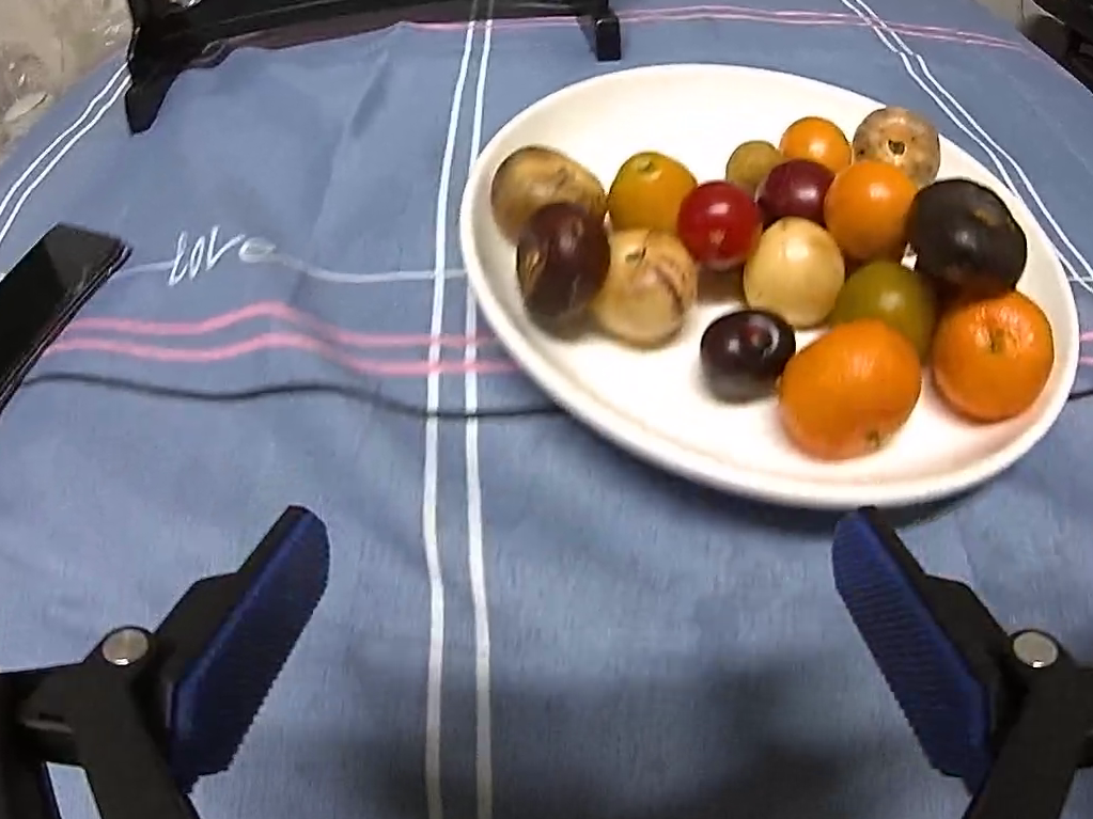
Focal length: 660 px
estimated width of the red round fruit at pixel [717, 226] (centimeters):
2.9
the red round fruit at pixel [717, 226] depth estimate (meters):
0.216
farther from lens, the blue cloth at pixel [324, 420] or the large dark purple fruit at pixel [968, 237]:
blue cloth
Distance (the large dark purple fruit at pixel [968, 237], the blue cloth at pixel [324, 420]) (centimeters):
21.6
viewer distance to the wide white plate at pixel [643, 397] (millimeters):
215
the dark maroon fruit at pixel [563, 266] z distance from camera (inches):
8.0
